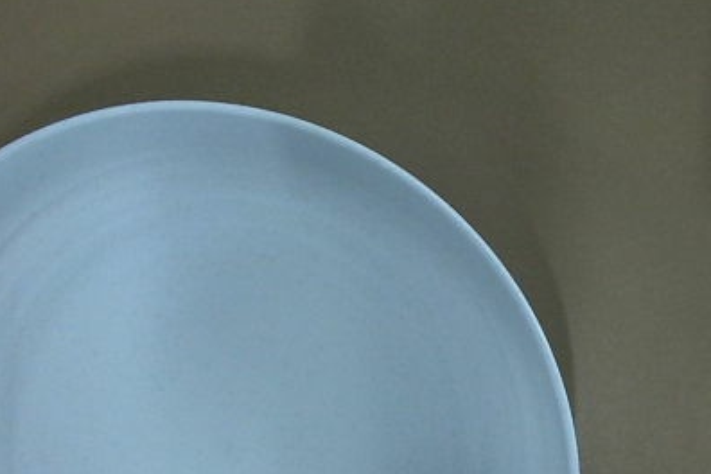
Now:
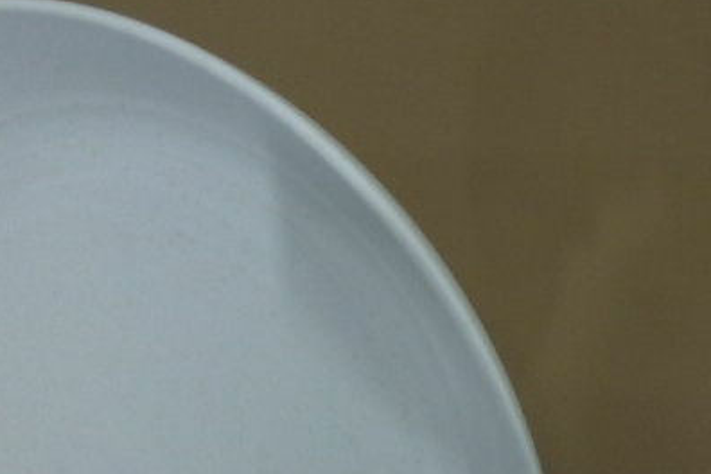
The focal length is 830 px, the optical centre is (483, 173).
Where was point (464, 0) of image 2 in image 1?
out of view
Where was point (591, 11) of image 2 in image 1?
out of view
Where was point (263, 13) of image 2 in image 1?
out of view
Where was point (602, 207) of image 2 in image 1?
out of view
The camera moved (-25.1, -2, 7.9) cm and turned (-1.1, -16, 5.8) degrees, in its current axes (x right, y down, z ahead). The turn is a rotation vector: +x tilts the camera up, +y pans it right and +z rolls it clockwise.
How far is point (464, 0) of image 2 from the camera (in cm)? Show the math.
In image 1: out of view, so can't triangulate
Depth by eye: about 27.3 cm
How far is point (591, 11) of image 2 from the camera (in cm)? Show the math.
In image 1: out of view, so can't triangulate
Depth by eye: about 26.0 cm
